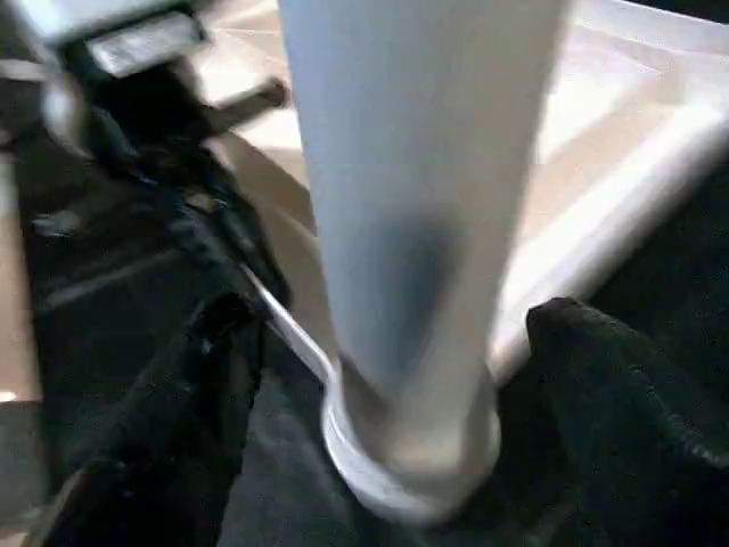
i need the depth for the spot at column 504, row 380
(in centimeters) Reply in plain English.
Measured from the camera, the spot at column 504, row 380 is 20.7 centimetres away.
what depth is the spot at column 550, row 457 at
(in centimeters) Reply in plain English.
The distance from the camera to the spot at column 550, row 457 is 18.2 centimetres.
How far away does the spot at column 78, row 262 sit from the point where this was shot, in centimeters? Reply in plain English.
The camera's distance to the spot at column 78, row 262 comes out to 27.0 centimetres.
How much distance lies between the spot at column 78, row 262 and the spot at column 550, row 457, point to point, in centimeters? Reply in plain English.
Between the spot at column 78, row 262 and the spot at column 550, row 457, the distance is 27.7 centimetres.
ok so the spot at column 133, row 101 and the spot at column 319, row 455, which one is further away from the camera in this shot
Reply in plain English.
Of the spot at column 133, row 101 and the spot at column 319, row 455, the one farther from the camera is the spot at column 319, row 455.
In this image, is the spot at column 46, row 473 over 48 centimetres away from the camera?
no
